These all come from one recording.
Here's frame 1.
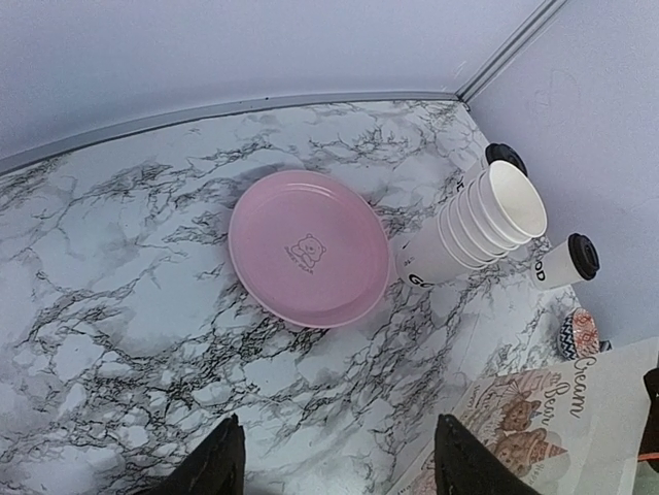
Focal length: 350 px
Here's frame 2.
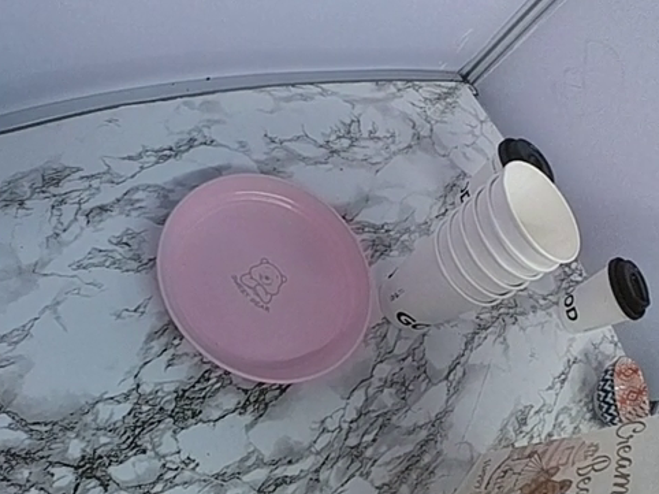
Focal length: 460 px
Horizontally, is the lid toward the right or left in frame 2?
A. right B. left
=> A
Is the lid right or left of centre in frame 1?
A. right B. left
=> A
